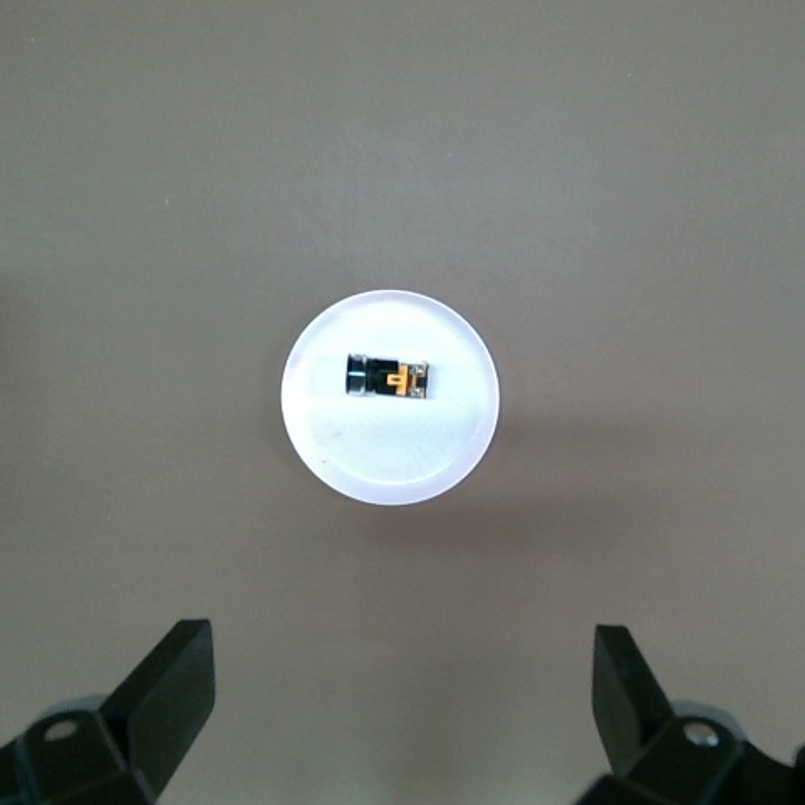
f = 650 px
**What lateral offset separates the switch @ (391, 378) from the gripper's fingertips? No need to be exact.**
left by 4 cm

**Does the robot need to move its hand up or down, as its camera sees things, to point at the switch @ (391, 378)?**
up

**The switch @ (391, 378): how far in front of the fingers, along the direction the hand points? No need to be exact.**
~40 cm

